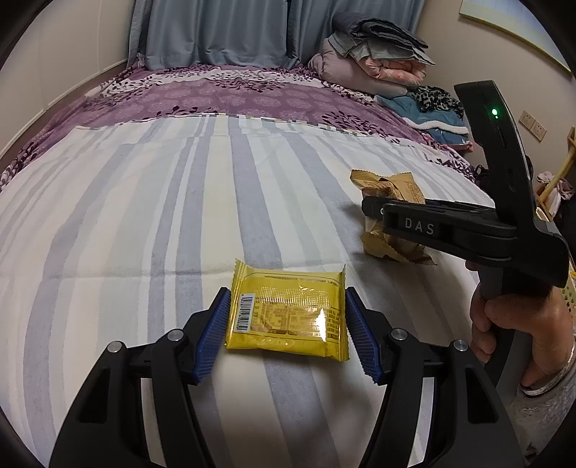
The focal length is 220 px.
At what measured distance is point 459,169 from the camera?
744 millimetres

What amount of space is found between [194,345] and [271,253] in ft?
0.335

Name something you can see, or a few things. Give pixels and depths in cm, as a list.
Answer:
- yellow snack packet [288,313]: 10.9 cm

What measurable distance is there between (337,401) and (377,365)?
6.6cm

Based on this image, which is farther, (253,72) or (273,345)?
(253,72)

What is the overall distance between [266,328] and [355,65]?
135.7cm

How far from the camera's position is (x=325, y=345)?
0.100m

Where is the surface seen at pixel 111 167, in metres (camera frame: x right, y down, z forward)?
(-0.233, -0.092, 0.219)

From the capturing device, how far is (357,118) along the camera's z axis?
718 millimetres

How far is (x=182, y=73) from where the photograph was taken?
776 millimetres

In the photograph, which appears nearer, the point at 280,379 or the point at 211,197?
the point at 280,379

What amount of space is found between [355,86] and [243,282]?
52.31 inches

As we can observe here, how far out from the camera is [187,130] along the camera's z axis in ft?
1.333

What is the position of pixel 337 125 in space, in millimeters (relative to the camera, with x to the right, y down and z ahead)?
(159, -341, 612)

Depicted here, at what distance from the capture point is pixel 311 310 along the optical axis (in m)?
0.110

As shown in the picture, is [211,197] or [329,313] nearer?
[329,313]

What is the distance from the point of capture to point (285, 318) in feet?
0.353

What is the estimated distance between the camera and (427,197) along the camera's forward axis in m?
0.287
